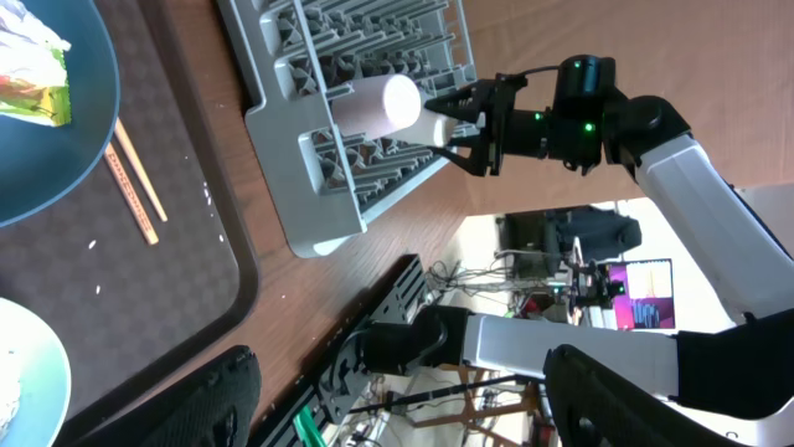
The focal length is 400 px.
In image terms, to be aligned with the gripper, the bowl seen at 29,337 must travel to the right.
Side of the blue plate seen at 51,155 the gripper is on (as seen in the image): right
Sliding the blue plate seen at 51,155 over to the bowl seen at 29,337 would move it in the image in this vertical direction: down.
